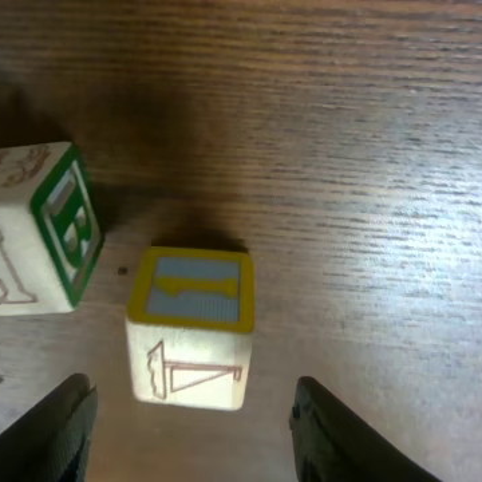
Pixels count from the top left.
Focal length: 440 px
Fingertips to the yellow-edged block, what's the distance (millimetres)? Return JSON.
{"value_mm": 18}

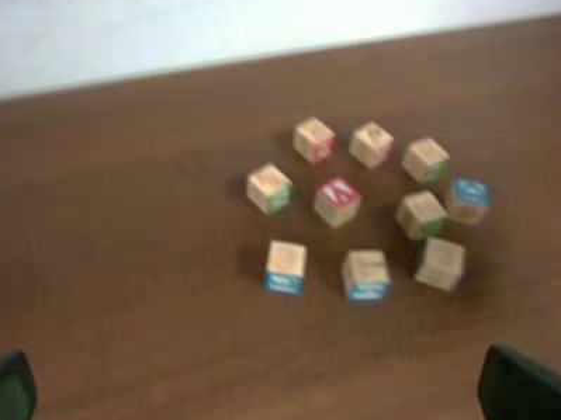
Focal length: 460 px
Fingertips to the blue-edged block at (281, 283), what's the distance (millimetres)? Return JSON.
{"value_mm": 292}

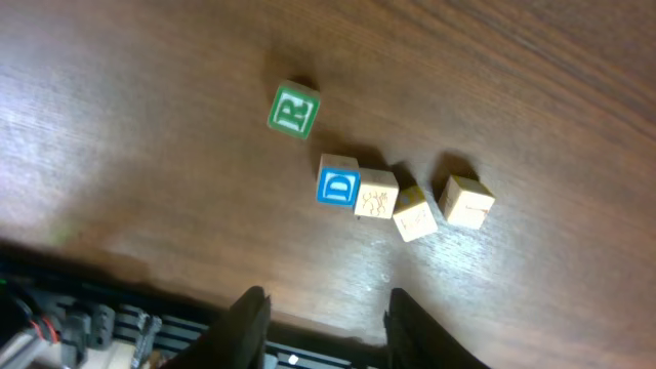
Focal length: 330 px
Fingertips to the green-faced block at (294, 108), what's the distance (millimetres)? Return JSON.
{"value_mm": 159}

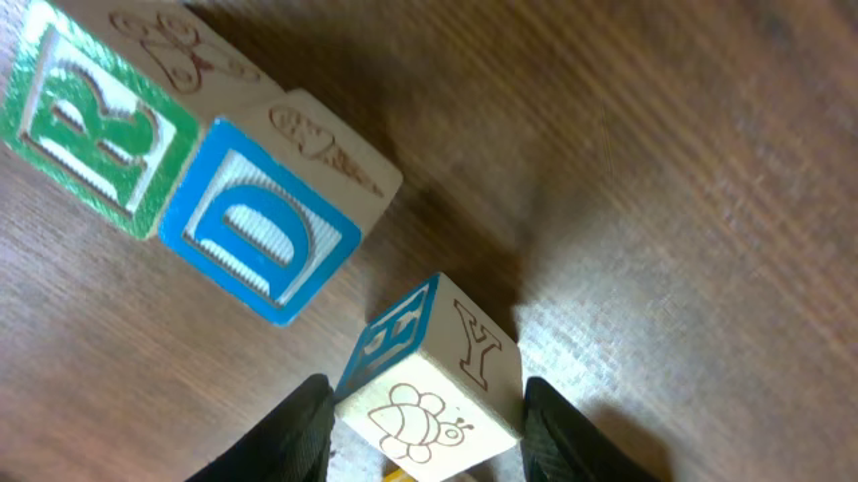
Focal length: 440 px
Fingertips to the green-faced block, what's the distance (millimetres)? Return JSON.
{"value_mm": 80}

